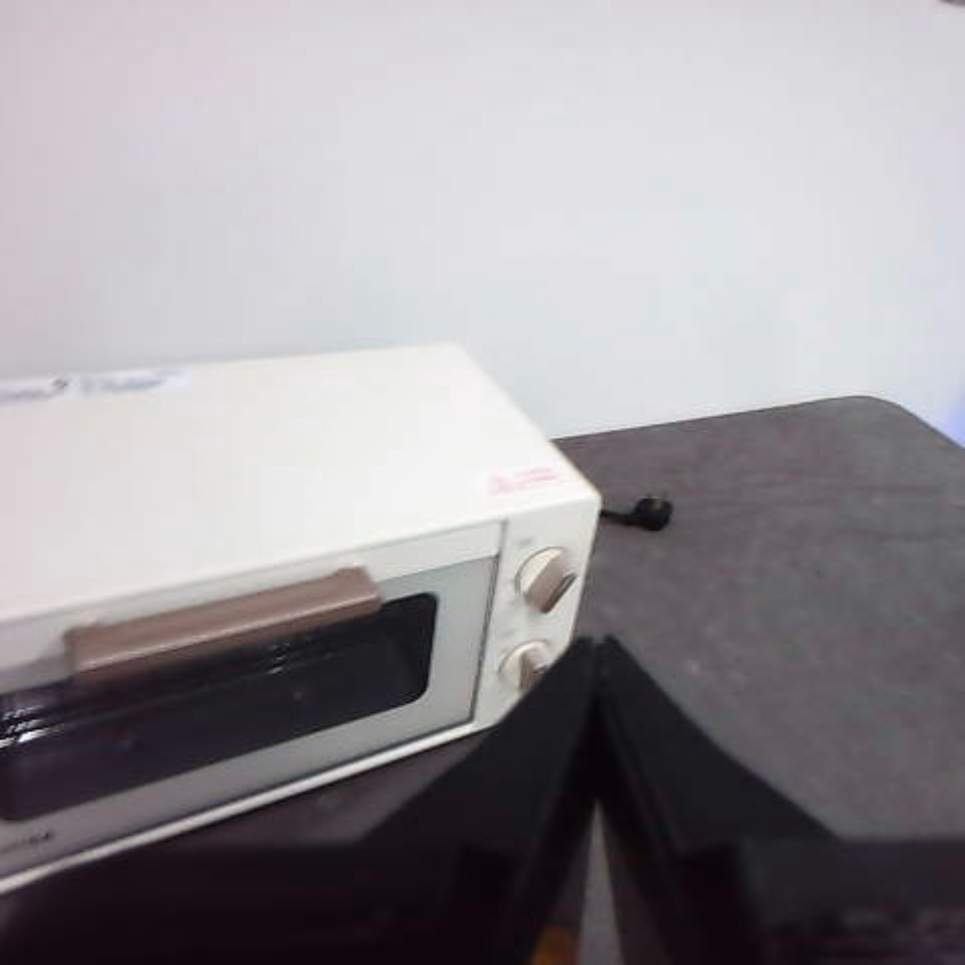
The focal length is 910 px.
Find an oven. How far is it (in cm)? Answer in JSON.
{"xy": [240, 602], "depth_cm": 42.9}
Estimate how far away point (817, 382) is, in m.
1.182
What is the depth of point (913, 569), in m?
0.899
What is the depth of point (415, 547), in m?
0.480
